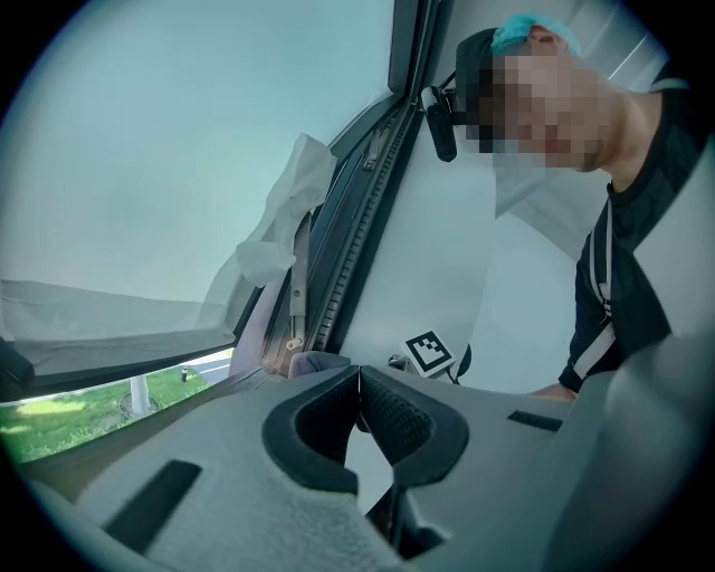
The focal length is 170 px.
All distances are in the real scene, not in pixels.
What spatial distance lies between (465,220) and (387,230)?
192mm

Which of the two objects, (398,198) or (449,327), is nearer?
(449,327)

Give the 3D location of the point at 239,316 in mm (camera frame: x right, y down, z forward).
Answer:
(-218, 61, 271)

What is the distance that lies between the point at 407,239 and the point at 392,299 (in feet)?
0.436

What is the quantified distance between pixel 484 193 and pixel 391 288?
0.361 meters

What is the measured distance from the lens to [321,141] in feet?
0.916

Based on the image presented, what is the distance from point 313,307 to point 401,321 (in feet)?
0.564

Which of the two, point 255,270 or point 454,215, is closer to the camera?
point 255,270

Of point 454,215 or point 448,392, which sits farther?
point 454,215

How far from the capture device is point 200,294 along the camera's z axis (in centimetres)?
20.4

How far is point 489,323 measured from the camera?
435 mm

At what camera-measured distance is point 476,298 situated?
0.314 m

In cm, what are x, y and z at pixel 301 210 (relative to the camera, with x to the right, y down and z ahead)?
(-9.2, -12.0, 25.5)

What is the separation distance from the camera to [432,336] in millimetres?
235

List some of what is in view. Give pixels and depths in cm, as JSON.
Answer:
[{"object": "cloth", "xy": [317, 365], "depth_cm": 23.7}]

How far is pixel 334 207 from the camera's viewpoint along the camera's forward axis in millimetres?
332

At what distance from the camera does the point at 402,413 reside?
6.6 centimetres

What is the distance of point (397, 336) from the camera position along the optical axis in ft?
1.047
